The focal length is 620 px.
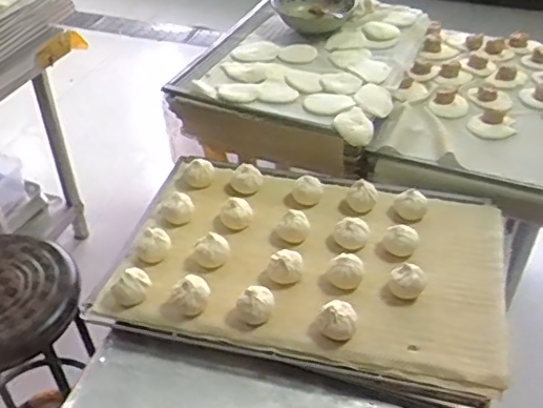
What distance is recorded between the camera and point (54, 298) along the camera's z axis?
3.860 ft

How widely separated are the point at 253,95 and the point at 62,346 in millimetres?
803

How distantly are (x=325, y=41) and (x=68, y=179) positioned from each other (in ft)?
3.217

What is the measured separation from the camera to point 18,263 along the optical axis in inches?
49.24

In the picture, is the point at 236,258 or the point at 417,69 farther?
the point at 417,69

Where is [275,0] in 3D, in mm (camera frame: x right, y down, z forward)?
(10, -490, 1496)

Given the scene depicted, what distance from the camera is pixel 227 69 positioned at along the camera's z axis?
1.338m

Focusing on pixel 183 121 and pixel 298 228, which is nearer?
pixel 298 228

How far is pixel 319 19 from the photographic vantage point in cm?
148.7

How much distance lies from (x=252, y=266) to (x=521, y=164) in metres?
0.577

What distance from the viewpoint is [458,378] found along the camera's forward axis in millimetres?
834

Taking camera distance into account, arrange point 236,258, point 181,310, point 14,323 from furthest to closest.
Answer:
1. point 14,323
2. point 236,258
3. point 181,310

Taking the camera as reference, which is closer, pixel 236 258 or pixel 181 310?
pixel 181 310

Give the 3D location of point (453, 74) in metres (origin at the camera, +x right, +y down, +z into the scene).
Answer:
(0.436, -0.311, 1.472)

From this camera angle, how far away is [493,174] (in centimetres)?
116.5

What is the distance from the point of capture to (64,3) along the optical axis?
5.909 feet

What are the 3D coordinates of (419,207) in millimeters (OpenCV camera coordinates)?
(262, 6, 1088)

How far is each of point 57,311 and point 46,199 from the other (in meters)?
1.089

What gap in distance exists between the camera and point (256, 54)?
1.387 m

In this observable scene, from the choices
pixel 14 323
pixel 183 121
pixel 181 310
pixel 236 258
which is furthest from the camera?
pixel 183 121

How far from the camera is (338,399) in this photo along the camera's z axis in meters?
0.861

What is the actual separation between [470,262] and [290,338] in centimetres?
34.5

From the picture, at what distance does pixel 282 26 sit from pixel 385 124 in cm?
40.4
